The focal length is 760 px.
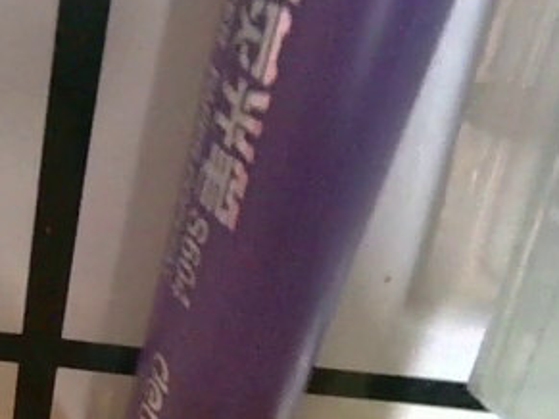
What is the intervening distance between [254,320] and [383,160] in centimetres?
1.5

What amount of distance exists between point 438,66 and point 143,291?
0.110ft

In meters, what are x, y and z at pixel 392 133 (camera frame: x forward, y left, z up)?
(0.054, -0.008, 0.005)

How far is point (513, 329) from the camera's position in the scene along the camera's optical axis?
3.20 inches

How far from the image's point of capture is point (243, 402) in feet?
0.208

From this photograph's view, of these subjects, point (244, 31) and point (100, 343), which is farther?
point (100, 343)

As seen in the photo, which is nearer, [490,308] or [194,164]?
[194,164]

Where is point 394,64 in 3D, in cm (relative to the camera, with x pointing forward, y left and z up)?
(5.1, -0.7, 0.9)

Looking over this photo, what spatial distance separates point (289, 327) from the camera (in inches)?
2.37

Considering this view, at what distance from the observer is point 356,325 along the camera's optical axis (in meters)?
0.080

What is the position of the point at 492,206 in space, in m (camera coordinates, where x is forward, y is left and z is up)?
(0.075, -0.020, 0.000)

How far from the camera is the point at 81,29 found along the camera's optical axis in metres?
0.059

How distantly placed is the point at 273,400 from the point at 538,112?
0.112ft

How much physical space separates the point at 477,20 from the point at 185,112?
0.97 inches

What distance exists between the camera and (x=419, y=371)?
0.085 m

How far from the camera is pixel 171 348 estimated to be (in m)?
0.063

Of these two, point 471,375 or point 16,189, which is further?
point 471,375

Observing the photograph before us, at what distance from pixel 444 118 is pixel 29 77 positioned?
0.117 feet

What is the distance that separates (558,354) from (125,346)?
0.045 m

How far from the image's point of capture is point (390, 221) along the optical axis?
74 mm

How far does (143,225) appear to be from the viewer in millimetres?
69
